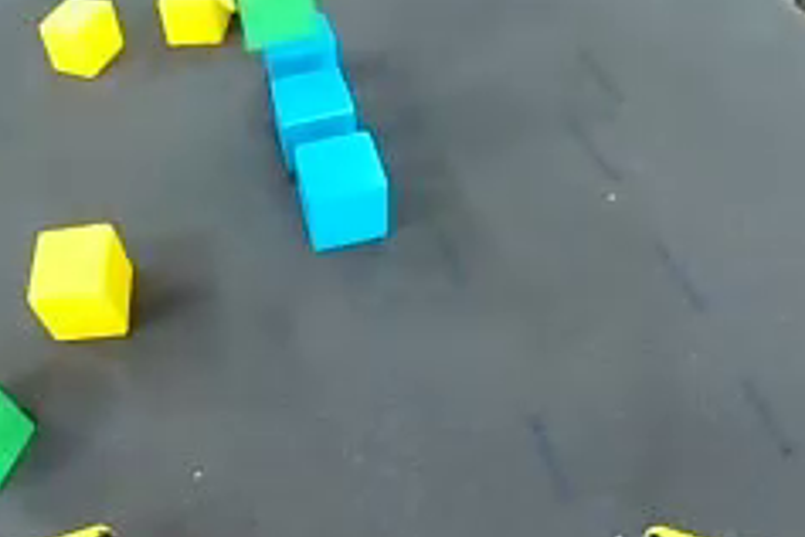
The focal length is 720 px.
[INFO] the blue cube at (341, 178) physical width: 0.030 metres
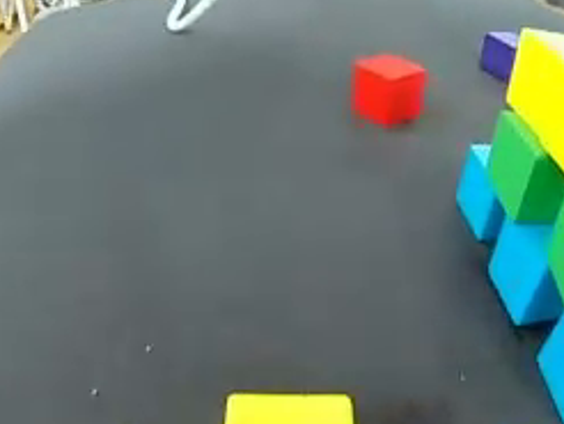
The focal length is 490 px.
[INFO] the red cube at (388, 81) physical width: 0.039 metres
